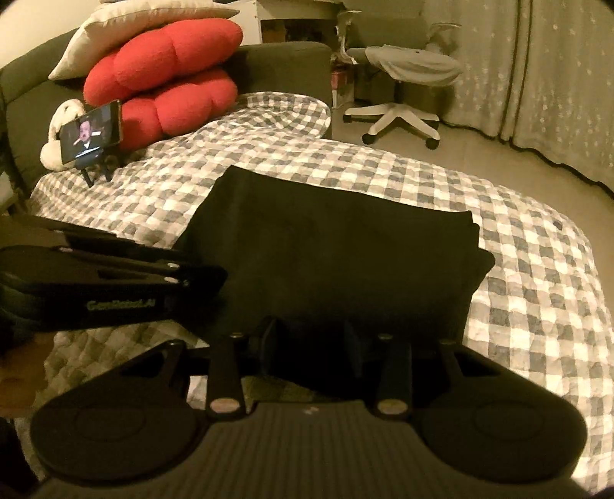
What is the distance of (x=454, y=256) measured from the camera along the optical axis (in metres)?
0.180

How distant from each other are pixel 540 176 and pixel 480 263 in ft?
4.955

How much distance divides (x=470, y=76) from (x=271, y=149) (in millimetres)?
1576

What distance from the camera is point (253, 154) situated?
356mm

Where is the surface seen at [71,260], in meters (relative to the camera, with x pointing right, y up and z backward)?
(-0.101, -0.002, -0.090)

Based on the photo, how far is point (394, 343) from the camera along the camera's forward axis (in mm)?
87

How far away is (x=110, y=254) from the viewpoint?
0.471ft

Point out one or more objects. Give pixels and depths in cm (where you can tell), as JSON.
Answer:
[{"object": "office chair", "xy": [406, 77], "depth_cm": 97.9}, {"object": "cream pillow", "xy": [127, 30]}, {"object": "small stand", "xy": [93, 159], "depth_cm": 35.4}]

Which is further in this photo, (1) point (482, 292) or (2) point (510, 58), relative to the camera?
(2) point (510, 58)

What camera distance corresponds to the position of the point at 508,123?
1.226m

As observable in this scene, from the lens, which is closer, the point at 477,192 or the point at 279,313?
the point at 279,313

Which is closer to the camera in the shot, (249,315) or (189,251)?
(249,315)

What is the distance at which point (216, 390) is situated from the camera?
6.1 cm

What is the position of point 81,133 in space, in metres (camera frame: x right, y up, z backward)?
(-0.396, 0.212, -0.345)

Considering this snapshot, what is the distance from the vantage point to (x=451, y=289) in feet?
0.535

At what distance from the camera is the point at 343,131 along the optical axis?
1.400 m

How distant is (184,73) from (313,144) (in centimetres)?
32.8

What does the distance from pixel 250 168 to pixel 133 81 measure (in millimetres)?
332
